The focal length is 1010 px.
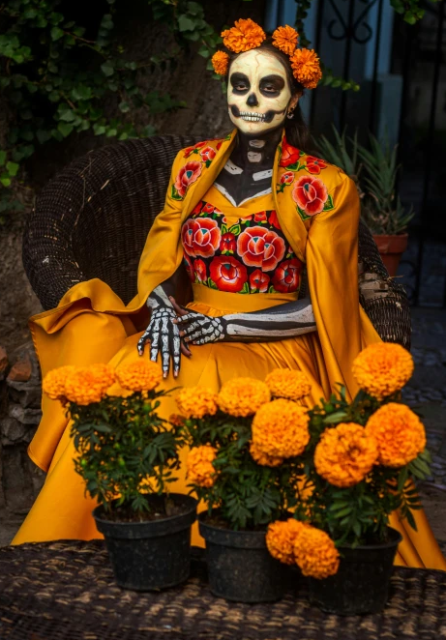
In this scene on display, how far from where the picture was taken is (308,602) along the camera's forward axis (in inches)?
70.7

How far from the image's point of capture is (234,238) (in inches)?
115

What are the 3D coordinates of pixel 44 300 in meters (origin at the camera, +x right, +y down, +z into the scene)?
(-0.52, -0.06, 2.94)

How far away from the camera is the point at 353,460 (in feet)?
5.47

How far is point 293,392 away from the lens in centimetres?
185

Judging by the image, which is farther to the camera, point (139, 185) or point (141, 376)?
point (139, 185)

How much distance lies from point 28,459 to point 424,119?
12419mm

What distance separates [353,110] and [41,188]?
5.60 m

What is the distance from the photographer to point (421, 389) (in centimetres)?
521

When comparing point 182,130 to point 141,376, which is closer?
point 141,376

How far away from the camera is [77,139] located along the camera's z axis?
4172 millimetres

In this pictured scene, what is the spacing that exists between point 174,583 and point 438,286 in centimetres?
645

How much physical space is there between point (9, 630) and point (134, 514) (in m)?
0.30

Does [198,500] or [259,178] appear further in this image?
[259,178]

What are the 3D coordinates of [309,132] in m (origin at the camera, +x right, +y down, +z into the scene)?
(0.27, -0.58, 3.13)

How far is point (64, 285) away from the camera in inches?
115

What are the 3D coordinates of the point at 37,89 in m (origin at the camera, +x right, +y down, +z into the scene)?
(-0.72, -0.89, 3.90)

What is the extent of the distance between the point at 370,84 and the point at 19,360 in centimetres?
722

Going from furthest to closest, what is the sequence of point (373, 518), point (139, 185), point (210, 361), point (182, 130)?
point (182, 130)
point (139, 185)
point (210, 361)
point (373, 518)

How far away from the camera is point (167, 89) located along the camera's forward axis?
4072 mm

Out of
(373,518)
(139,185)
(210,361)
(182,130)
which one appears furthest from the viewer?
(182,130)

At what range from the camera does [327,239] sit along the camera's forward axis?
2828 millimetres

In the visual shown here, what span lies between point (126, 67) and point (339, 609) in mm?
2668
